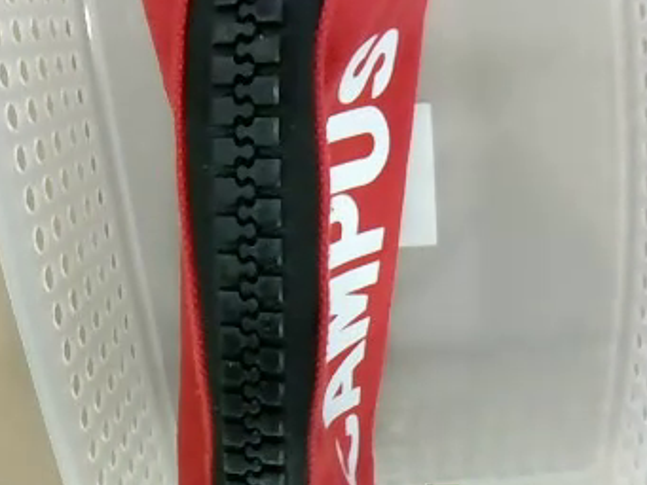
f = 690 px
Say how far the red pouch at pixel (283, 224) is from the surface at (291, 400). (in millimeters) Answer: 40
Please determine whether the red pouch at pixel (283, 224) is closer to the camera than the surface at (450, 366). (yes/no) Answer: Yes.
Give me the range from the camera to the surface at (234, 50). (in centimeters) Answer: 13.0
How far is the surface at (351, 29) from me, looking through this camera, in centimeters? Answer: 13.9
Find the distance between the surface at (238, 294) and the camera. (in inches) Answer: 5.6
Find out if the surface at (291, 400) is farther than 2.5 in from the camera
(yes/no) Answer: Yes.
